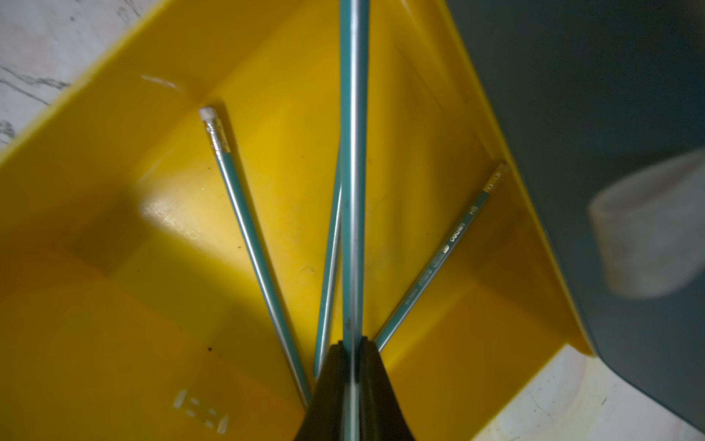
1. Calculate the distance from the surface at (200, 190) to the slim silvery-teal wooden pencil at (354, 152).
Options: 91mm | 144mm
91mm
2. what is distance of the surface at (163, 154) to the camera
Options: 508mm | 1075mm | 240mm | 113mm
113mm
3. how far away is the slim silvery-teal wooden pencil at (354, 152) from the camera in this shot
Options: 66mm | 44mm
66mm
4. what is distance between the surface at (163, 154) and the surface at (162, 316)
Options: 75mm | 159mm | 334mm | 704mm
75mm
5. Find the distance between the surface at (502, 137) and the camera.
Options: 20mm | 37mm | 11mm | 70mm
70mm
